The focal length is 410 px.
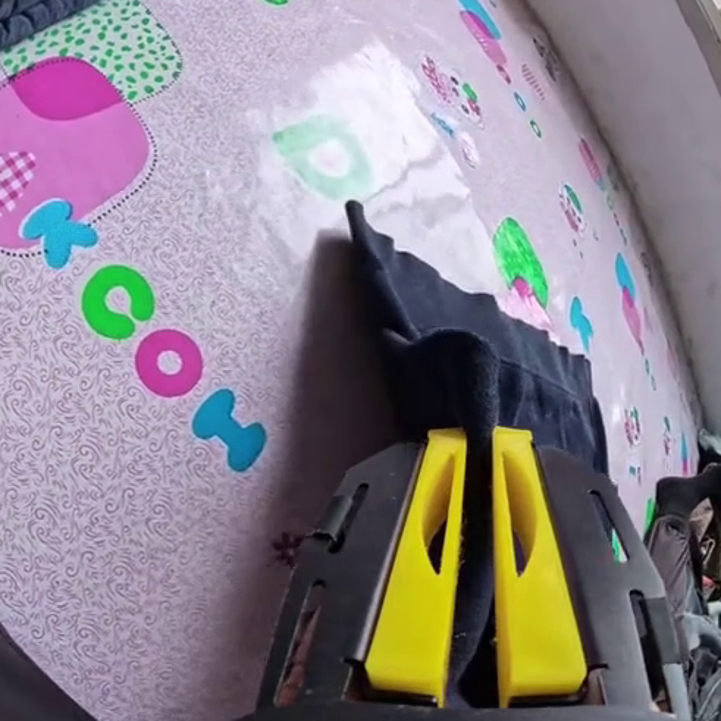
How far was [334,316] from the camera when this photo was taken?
0.988 feet

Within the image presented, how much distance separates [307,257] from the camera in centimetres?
29.9

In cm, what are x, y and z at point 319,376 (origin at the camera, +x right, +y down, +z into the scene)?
(-2.8, 1.0, 28.3)

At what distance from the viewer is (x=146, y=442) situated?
0.206m

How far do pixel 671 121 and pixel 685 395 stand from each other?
2.993 feet

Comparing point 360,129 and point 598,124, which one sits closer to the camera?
point 360,129

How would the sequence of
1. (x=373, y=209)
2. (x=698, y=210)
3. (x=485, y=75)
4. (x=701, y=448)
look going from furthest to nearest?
(x=701, y=448)
(x=698, y=210)
(x=485, y=75)
(x=373, y=209)

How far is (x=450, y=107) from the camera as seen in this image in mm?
479

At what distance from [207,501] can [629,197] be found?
1.382 metres

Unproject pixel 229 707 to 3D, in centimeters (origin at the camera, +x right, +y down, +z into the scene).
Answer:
(-9.0, 19.1, 18.3)

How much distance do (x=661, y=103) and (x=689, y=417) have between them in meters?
1.055

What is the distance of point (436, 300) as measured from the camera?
35.4 cm

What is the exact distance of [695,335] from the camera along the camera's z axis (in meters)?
1.191

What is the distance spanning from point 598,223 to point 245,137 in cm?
78.0

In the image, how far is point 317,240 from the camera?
30.7cm

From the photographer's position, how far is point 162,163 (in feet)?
0.805

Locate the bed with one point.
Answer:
(43, 338)

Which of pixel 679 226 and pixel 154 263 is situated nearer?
pixel 154 263
